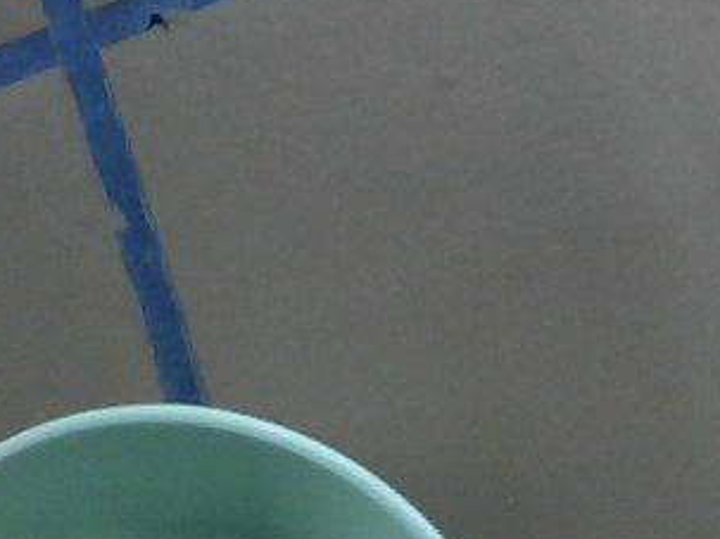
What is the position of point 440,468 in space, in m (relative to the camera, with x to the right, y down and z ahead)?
(0.018, 0.044, 0.244)

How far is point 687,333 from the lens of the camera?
0.24 metres

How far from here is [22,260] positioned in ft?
0.85

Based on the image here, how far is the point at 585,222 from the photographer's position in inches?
9.46

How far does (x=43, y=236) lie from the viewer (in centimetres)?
25.9

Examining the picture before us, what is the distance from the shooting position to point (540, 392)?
0.24 meters

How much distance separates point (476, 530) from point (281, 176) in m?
0.09

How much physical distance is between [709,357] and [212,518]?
0.11 metres

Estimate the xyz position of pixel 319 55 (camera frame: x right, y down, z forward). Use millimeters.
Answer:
(-9, -49, 250)

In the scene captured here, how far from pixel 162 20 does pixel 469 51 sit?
0.07 meters

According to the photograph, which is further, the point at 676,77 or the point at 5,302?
the point at 5,302

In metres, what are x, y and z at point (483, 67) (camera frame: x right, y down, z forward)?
(0.028, -0.045, 0.244)

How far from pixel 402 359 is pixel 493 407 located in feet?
0.07

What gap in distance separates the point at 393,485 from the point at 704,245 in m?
0.09

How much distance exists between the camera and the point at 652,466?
23.7 cm

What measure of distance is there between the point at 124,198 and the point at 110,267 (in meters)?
0.02

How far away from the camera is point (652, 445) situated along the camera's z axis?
0.24 m

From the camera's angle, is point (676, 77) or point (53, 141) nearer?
point (676, 77)

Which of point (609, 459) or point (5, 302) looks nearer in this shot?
point (609, 459)

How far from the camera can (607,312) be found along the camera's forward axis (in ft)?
0.79

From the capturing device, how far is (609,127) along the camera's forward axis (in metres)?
0.24
